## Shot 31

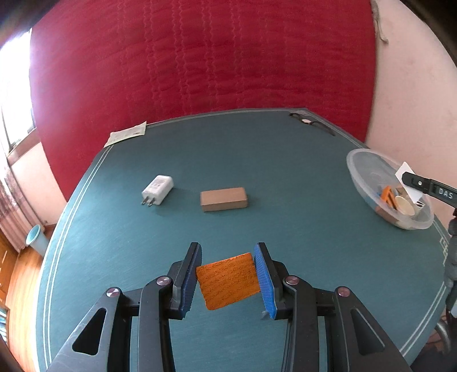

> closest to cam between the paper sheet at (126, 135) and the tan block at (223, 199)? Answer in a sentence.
Looking at the paper sheet at (126, 135) and the tan block at (223, 199), the camera sits closer to the tan block.
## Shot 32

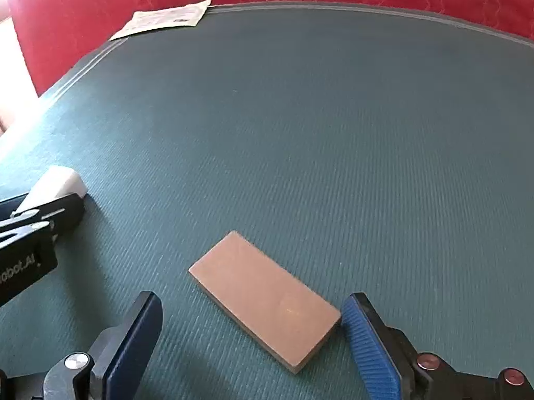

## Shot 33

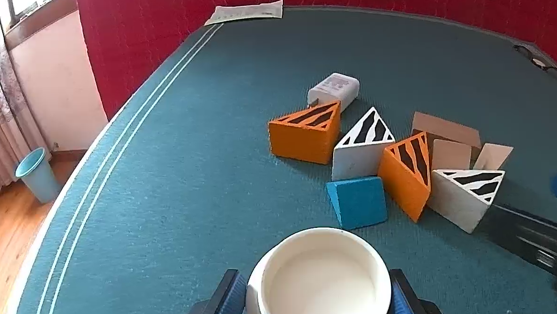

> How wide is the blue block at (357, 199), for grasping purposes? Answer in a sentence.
The true width of the blue block at (357, 199) is 3.2 centimetres.
